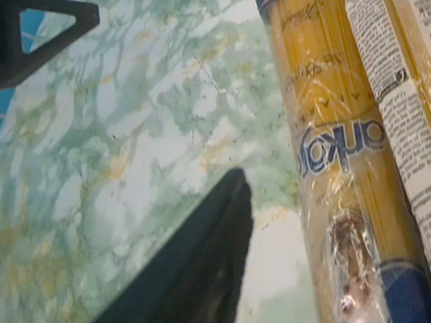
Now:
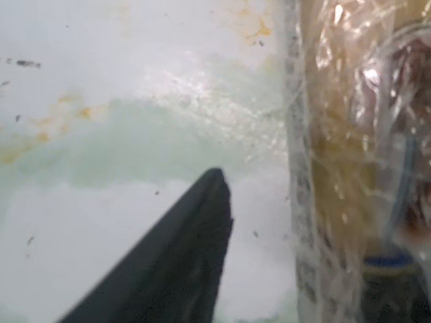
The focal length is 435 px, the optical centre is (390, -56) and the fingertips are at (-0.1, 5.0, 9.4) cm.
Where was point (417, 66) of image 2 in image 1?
[337, 232]
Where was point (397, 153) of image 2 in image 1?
[336, 276]
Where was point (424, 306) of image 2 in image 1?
out of view
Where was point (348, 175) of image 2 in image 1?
[324, 293]
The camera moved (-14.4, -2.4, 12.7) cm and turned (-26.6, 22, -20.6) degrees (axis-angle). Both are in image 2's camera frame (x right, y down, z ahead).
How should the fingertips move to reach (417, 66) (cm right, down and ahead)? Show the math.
Same point in image 1: (337, 232)
Lens distortion: small
With the camera's turn undone = (337, 232) rotated by (26.6, -22, 20.6) degrees = (109, -43)
Disparity in x = 109 − 417 = -308 px
Pixels from centre = 109 − 390 = -281 px
Depth = (focal length × move right − pixels from centre × move ahead) / disparity = (435 × (-14.4) − (-281) × 12.7) / (-308) = (-6264 − (-3568.7)) / (-308) = -2695.3 / (-308) = 8.8 cm
Right of the camera ≈ 0.5 cm
Down from the camera ≈ 2.3 cm
From the fingertips = (right, down, depth) − fingertips = (0.5, 2.3, 8.8) − (-0.1, 5.0, 9.4) = (0.6, -2.7, -0.6) cm
Is that point where the fingertips would close? no
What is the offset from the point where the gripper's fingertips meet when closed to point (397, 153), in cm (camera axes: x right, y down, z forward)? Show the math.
Same point in image 1: (336, 276)
Lens distortion: small
With the camera's turn undone = (336, 276) rotated by (26.6, -22, 20.6) degrees = (100, -9)
Disparity in x = 100 − 397 = -297 px
Pixels from centre = 100 − 390 = -290 px
Depth = (focal length × move right − pixels from centre × move ahead) / disparity = (435 × (-14.4) − (-290) × 12.7) / (-297) = (-6264 − (-3683)) / (-297) = -2581 / (-297) = 8.7 cm
Right of the camera ≈ 0.1 cm
Down from the camera ≈ 4.0 cm
From the fingertips = (right, down, depth) − fingertips = (0.1, 4.0, 8.7) − (-0.1, 5.0, 9.4) = (0.2, -1.0, -0.7) cm
Is that point where the fingertips would close? maybe
